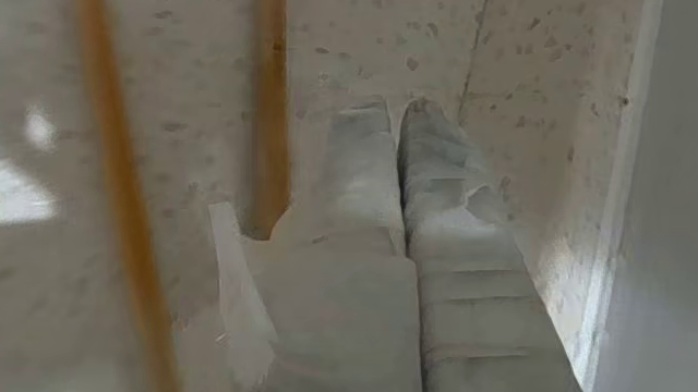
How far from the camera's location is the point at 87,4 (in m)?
0.143

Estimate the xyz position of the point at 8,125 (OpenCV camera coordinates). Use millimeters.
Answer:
(-66, -14, 133)

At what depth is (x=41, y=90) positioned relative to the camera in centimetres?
13.7

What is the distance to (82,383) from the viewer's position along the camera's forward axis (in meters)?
0.142

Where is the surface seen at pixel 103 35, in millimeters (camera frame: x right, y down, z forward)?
(-52, -34, 145)

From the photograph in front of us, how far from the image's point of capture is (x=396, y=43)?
0.634 feet

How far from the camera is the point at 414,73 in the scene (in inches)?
7.79

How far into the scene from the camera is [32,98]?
0.136m

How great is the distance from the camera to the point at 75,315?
14.1 centimetres

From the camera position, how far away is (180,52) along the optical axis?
0.510 feet
